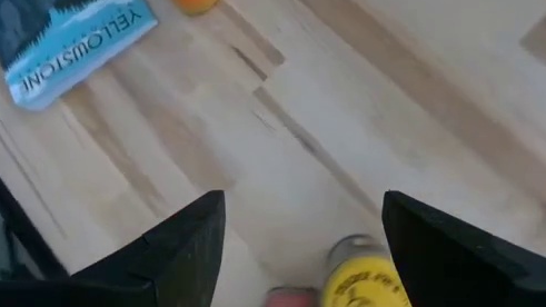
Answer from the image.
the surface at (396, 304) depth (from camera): 0.173 m.
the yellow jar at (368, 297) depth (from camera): 0.176 m.
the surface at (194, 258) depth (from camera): 0.076 m.
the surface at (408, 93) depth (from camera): 0.288 m.
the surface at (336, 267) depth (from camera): 0.191 m.
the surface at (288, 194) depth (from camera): 0.297 m.
